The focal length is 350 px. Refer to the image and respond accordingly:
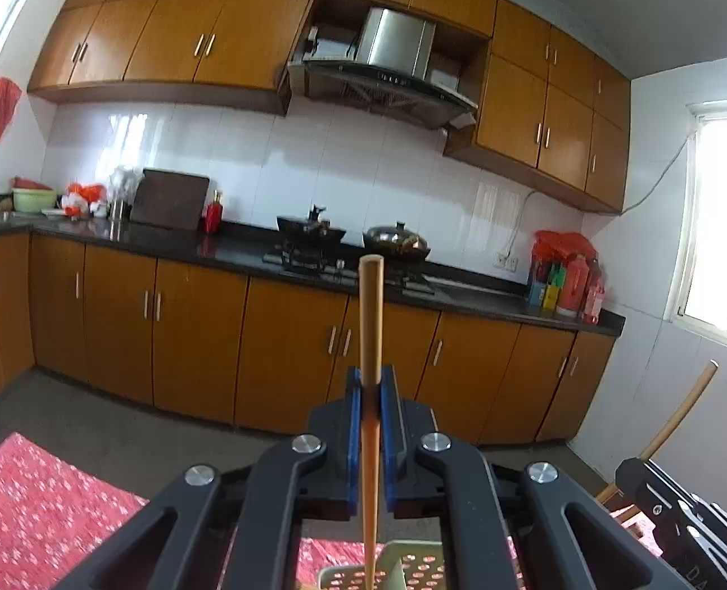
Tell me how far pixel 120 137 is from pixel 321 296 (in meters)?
1.576

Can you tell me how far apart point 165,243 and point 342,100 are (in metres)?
1.105

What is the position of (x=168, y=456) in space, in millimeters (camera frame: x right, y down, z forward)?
(-769, 637, 1100)

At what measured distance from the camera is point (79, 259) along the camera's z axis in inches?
42.81

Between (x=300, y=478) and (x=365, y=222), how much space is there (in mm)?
1796

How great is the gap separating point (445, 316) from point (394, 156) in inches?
36.66

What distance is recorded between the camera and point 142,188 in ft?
4.980

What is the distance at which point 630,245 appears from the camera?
1.584m

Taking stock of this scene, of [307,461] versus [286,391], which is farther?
[286,391]

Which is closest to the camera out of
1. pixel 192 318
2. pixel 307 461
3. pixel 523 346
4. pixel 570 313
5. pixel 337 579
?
pixel 307 461

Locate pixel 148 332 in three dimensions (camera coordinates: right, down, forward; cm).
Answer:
(-87.3, 15.3, 120.7)

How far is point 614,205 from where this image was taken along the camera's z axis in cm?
163.4

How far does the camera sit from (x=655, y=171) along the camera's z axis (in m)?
1.372

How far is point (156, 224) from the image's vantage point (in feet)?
5.108

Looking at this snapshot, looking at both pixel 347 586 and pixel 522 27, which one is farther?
pixel 522 27

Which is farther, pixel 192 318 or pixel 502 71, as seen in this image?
pixel 502 71

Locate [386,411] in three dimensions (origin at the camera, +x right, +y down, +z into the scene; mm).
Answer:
(6, 33, 94)

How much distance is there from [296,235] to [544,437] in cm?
171.3

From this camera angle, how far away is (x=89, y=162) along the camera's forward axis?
147.8 cm

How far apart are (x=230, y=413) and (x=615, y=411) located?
199.9 cm

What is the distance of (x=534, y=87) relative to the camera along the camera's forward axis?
1.407 m

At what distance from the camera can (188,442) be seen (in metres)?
1.221

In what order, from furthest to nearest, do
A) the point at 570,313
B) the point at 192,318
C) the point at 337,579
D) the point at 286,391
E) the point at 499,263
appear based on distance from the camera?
the point at 499,263, the point at 570,313, the point at 286,391, the point at 192,318, the point at 337,579
